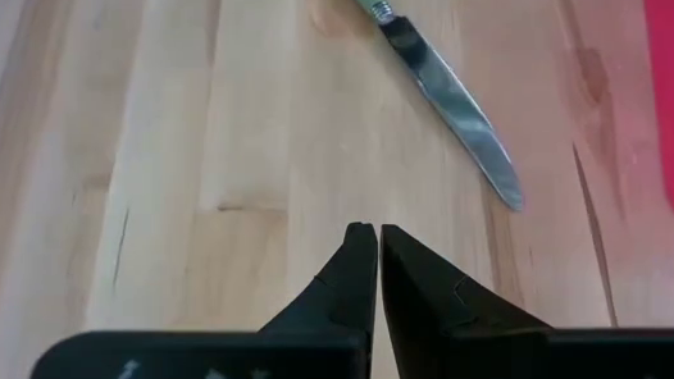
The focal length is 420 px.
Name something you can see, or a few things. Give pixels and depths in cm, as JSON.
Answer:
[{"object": "knife", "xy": [436, 76], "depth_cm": 20.4}]

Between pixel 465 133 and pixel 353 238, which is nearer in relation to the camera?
pixel 353 238

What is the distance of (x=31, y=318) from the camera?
189 millimetres

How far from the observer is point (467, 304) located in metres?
0.067

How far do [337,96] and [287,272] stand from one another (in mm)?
89

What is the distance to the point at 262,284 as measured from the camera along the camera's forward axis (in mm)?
182

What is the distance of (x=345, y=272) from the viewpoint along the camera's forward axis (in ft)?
0.254

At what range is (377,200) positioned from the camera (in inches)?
7.44

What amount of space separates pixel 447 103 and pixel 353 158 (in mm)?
53

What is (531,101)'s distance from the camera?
196 millimetres

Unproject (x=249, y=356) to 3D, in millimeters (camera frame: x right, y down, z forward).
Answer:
(-7, 14, 35)

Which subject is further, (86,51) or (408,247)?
(86,51)

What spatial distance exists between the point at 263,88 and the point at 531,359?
194mm

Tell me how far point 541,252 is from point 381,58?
12.0 cm

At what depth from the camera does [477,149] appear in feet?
0.622

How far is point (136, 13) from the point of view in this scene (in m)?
0.240

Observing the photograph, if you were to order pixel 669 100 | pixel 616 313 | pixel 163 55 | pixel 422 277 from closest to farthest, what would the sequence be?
pixel 422 277
pixel 616 313
pixel 669 100
pixel 163 55

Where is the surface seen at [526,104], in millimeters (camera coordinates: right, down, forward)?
(91, -41, 196)
